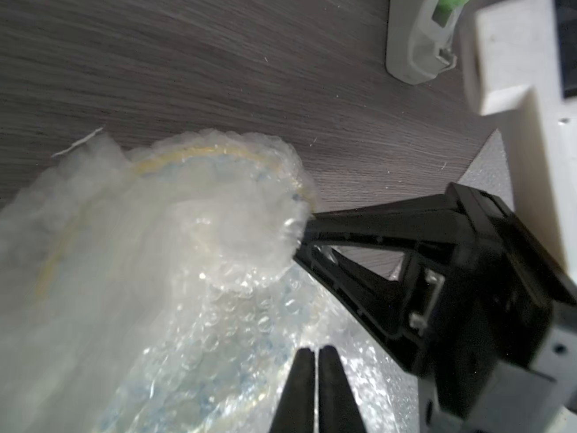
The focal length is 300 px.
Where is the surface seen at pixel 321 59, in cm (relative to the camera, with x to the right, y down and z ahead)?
(2.5, -10.7, 20.8)

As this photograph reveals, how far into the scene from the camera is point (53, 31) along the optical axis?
0.128 meters

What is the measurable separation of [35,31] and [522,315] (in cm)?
20.2

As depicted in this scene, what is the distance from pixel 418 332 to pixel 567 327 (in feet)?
0.167

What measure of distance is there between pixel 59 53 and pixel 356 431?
0.556ft

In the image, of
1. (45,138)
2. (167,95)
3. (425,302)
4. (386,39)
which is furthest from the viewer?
(386,39)

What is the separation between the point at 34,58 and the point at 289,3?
0.140 m

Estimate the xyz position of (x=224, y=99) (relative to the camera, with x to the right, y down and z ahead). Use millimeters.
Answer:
(-37, -65, 173)

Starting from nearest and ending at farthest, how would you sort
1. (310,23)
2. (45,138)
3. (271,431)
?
(271,431) → (45,138) → (310,23)

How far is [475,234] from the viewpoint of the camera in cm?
9.5

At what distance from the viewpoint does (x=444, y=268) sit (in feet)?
0.325

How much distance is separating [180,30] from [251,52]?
0.135ft

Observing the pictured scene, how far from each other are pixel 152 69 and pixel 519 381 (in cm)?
18.6

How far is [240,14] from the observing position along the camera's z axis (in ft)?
0.558

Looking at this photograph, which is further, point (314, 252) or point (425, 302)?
point (314, 252)

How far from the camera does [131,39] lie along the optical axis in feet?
0.470

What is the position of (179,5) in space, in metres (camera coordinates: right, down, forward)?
(-0.056, -0.103, 0.152)

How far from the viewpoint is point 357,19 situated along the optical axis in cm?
22.4

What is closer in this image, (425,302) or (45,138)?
(425,302)

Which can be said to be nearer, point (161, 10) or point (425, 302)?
point (425, 302)

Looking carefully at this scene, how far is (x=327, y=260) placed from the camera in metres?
0.139

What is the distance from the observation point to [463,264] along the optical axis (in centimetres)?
9.6

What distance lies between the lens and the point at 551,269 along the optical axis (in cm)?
8.4
